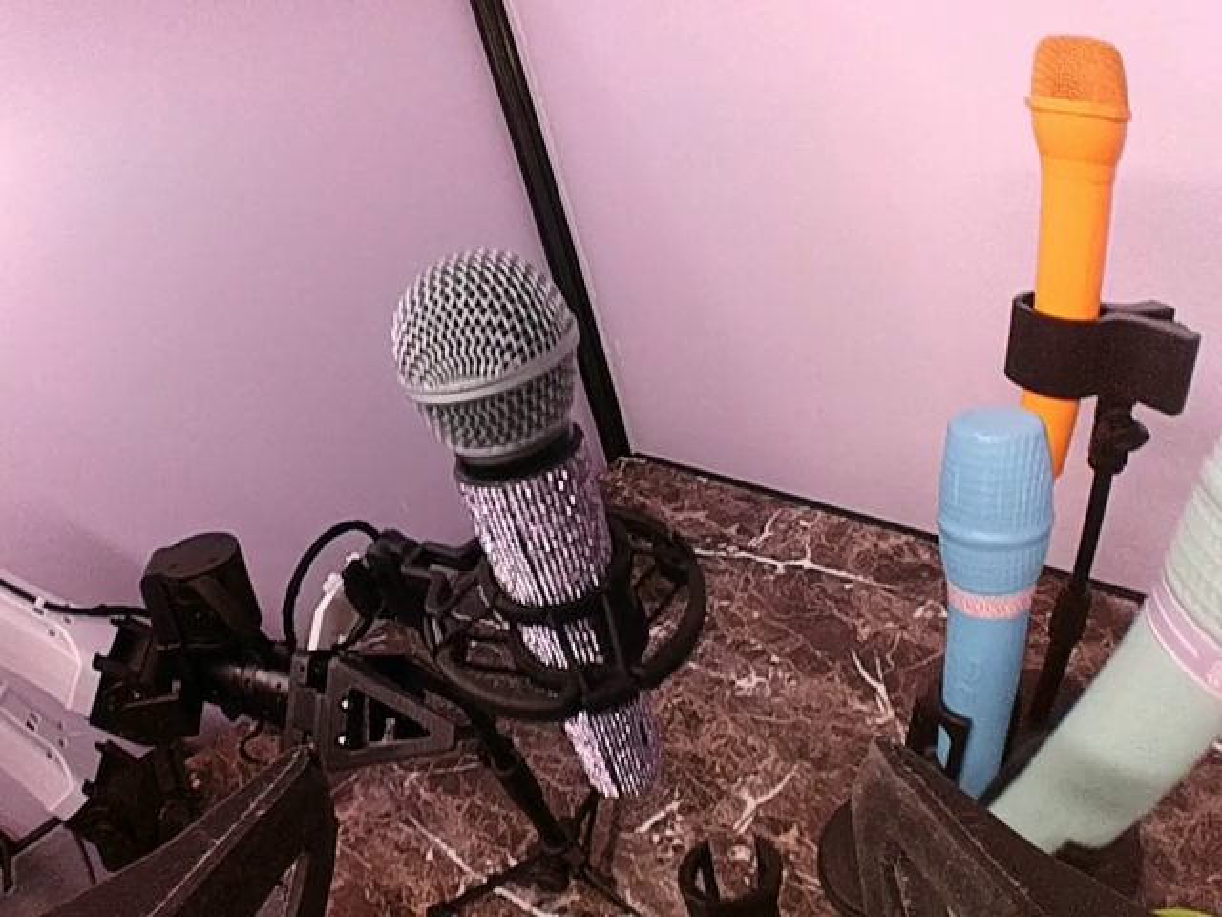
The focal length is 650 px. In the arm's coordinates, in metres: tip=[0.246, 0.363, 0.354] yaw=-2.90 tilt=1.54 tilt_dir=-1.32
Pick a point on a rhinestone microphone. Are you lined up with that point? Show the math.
Rhinestone microphone: at (485, 335)
Where the gripper would land, going straight down: below the picture
Error right in the picture ≈ -0.015 m
Error up in the picture ≈ 0.092 m
Picture right, in the arm's axes = (cos(yaw), sin(yaw)) = (cos(-2.90), sin(-2.90)) = (-0.971, -0.239)
Picture up, in the arm's axes = (-sin(yaw), cos(yaw)) = (0.239, -0.971)
Move = error right · picture right + error up · picture up = -0.015 · (-0.971, -0.239) + 0.092 · (0.239, -0.971) = (0.037, -0.086) m
Goal = tip + move = (0.246, 0.363) + (0.037, -0.086) = (0.283, 0.277) m
Distance to move = √(0.037² + (-0.086)²) = 0.094 m
Lined up (within 0.02 m)? 0.094 ≥ 0.02, so no
